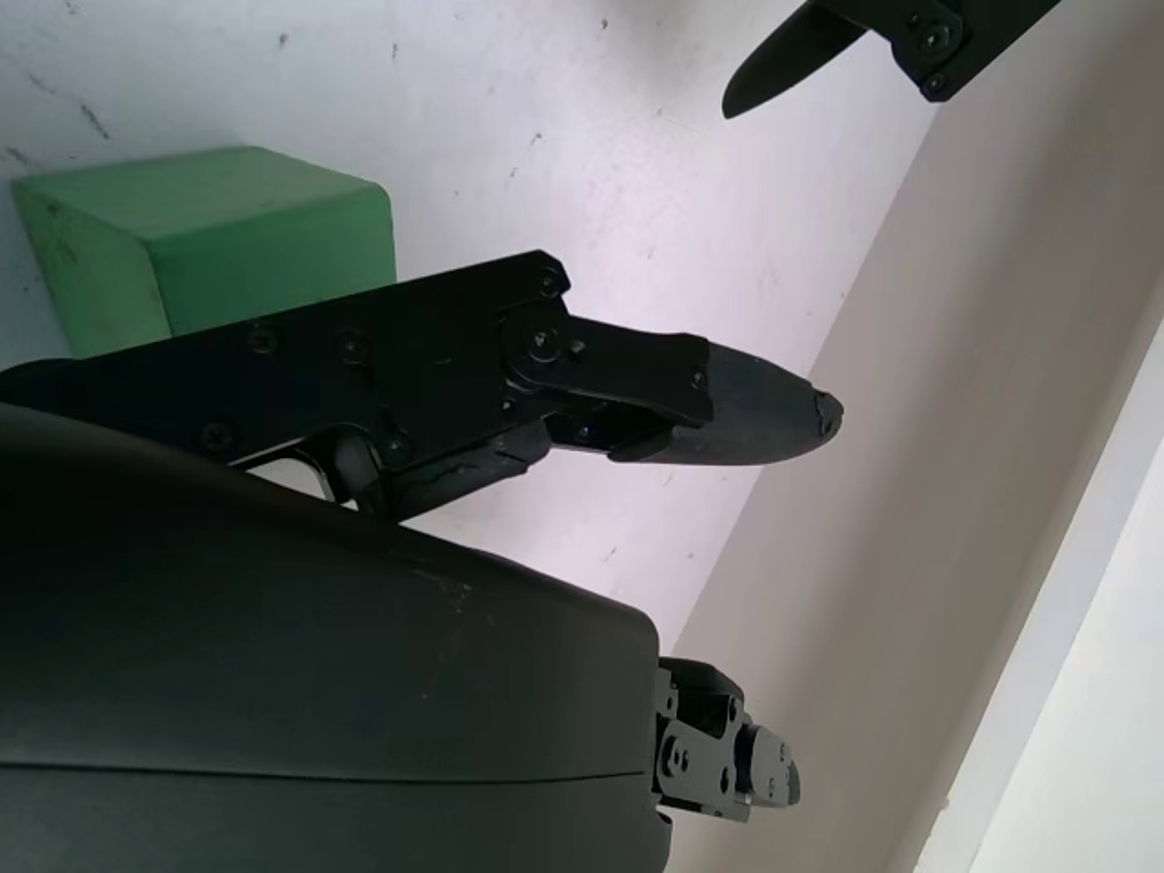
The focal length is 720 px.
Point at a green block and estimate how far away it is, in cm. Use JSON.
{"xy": [217, 228], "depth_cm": 11.8}
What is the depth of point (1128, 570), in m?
0.589
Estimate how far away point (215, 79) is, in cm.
15.2
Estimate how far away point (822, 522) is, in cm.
66.0
